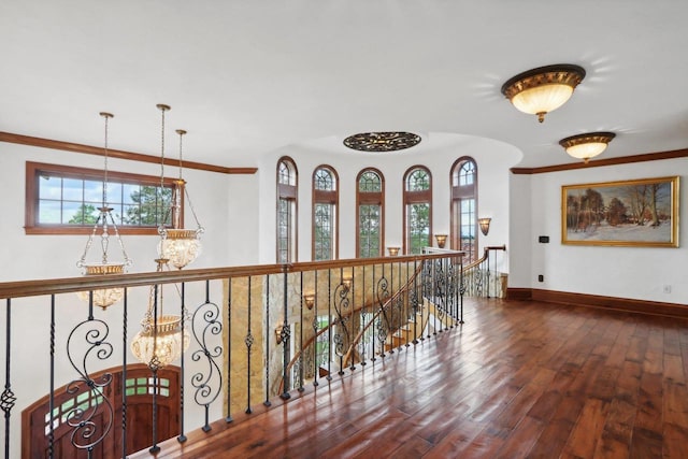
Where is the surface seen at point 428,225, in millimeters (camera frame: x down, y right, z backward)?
(-110, 2156, -8328)

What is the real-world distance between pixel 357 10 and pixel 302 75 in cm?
92

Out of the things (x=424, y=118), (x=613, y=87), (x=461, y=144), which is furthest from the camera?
(x=461, y=144)

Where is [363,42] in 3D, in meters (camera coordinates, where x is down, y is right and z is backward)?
(-1.31, 0.14, -2.29)

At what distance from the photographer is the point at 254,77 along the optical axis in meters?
2.83

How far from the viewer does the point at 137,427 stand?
5.99 metres

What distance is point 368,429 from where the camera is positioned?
2.07 metres

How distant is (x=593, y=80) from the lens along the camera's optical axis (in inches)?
111

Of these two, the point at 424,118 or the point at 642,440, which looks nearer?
the point at 642,440

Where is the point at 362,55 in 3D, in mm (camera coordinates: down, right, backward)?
(-1311, 142, -2455)

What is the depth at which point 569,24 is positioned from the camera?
6.83ft

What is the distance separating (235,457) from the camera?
1.78 m

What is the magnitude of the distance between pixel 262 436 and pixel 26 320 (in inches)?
176

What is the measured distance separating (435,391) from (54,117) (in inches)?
196

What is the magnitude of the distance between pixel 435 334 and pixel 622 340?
7.38 ft

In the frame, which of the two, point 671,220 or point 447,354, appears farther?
point 671,220

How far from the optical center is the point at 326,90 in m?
3.07

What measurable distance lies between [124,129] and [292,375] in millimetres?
5595

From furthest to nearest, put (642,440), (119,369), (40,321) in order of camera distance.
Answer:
(119,369) > (40,321) > (642,440)

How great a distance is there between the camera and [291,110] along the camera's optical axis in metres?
3.55

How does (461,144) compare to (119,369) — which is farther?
(461,144)

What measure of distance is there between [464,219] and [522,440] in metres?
6.28

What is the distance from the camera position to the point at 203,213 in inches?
243
